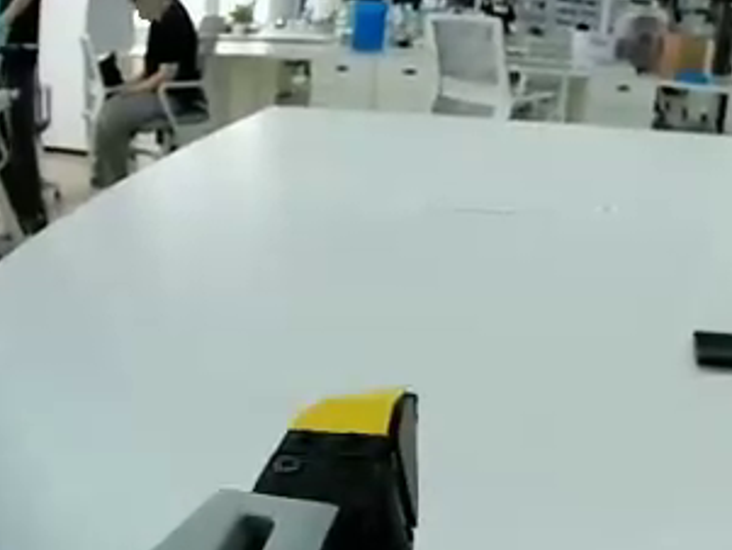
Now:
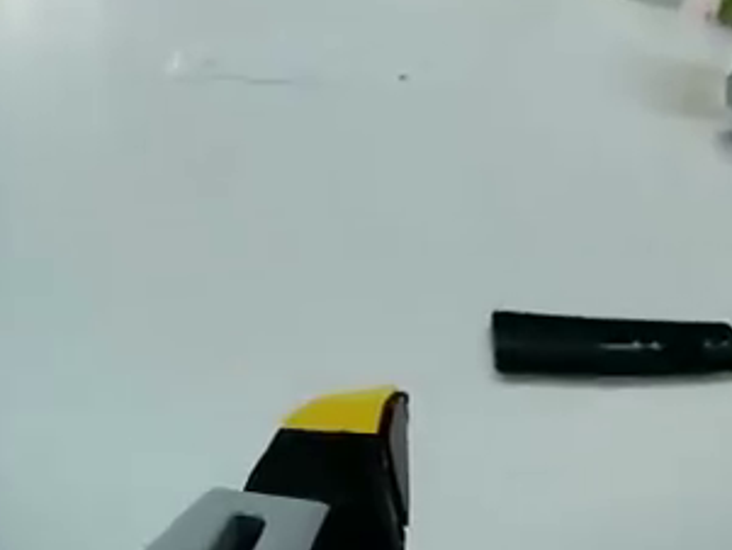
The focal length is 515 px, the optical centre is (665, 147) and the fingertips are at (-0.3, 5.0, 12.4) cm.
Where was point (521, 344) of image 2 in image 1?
[715, 351]
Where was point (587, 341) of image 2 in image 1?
out of view
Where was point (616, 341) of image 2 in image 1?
out of view
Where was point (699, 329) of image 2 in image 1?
out of view
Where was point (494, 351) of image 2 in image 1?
[695, 354]
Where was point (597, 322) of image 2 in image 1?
out of view
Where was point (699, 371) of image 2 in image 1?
out of view
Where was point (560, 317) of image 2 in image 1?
out of view
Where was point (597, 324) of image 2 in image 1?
out of view
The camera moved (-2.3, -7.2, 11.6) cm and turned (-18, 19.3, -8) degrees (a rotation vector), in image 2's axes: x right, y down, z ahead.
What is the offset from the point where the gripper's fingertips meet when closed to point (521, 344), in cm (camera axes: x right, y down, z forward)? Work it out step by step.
Match in image 1: (715, 351)
Lens distortion: large, but it mostly cancels out here
Without the rotation = (715, 351) rotated by (18, -19.3, 8) degrees = (524, 175)
Disparity in y = 175 - 344 = -169 px
Pixels from centre = 175 - 147 = 28 px
Depth = (focal length × move down - pixels from centre × move ahead) / disparity = (515 × (-7.2) - 28 × 11.6) / (-169) = (-3708 - 324.8) / (-169) = -4032.8 / (-169) = 23.9 cm
Right of the camera ≈ -7.2 cm
Down from the camera ≈ 9.9 cm
Offset = (right, down, depth) - fingertips = (-7.2, 9.9, 23.9) - (-0.3, 5.0, 12.4) = (-6.9, 4.9, 11.5) cm
Would the fingertips close on that exact spot? no
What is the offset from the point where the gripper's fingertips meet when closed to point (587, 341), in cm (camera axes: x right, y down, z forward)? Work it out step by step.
Match in image 1: out of view, so can't triangulate
Estimated depth ≈ 25.3 cm
Right of the camera ≈ -4.1 cm
Down from the camera ≈ 10.1 cm
Offset = (right, down, depth) - fingertips = (-4.1, 10.1, 25.3) - (-0.3, 5.0, 12.4) = (-3.8, 5.1, 12.9) cm
Would the fingertips close on that exact spot? no
